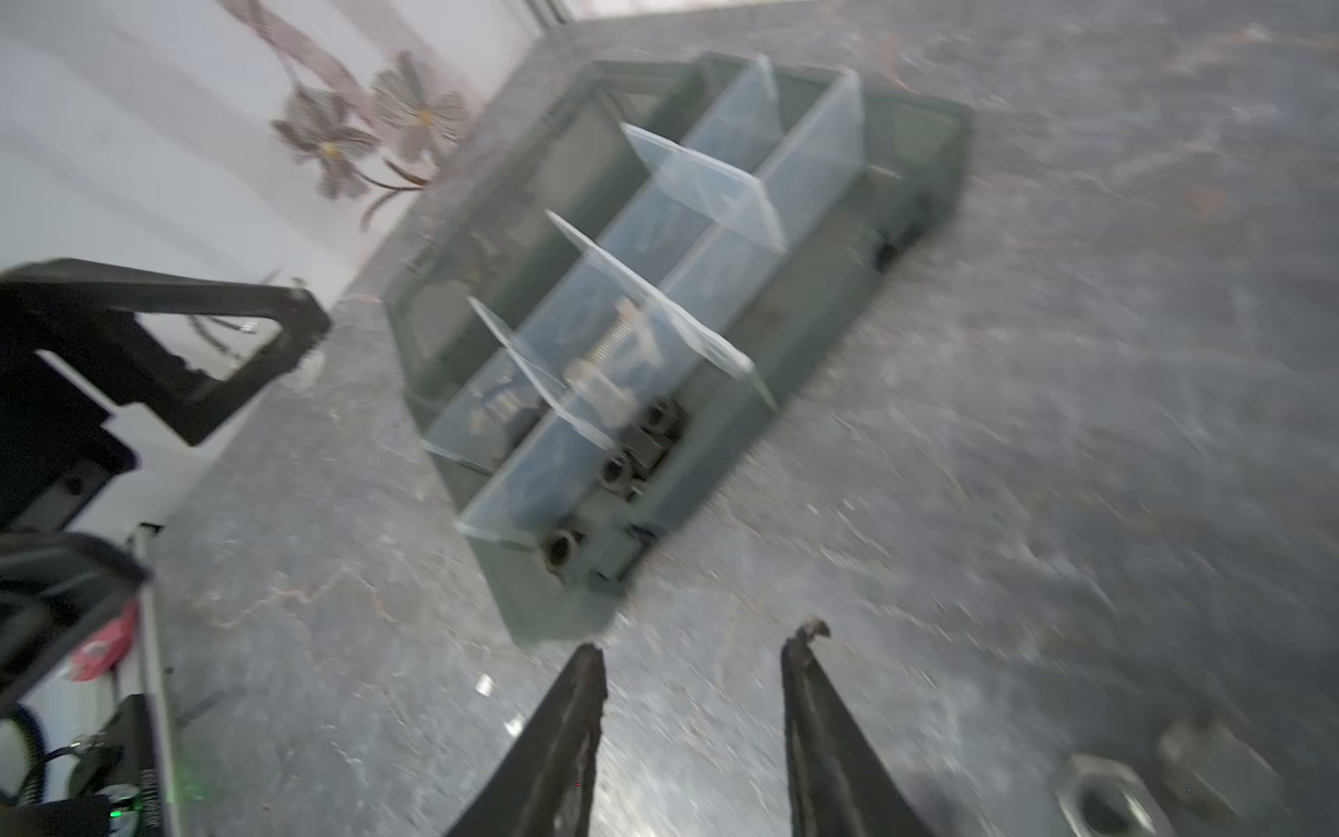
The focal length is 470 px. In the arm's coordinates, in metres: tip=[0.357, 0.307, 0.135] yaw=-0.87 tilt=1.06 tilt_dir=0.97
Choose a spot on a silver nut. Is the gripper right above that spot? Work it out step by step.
Silver nut: at (1109, 803)
Where the gripper would land: (813, 692)
Error right in the image ≈ 0.085 m
Error up in the image ≈ -0.028 m
Image right, in the arm's axes = (cos(yaw), sin(yaw)) = (cos(-0.87), sin(-0.87)) = (0.645, -0.764)
Image up, in the arm's axes = (-sin(yaw), cos(yaw)) = (0.764, 0.645)
Move = error right × image right + error up × image up = 0.085 × (0.645, -0.764) + (-0.028) × (0.764, 0.645) = (0.033, -0.083) m
New position = tip + move = (0.357, 0.307) + (0.033, -0.083) = (0.390, 0.224) m
Distance to move = √(0.033² + (-0.083)²) = 0.089 m
Lined up (within 0.02 m)? 0.089 ≥ 0.02, so no
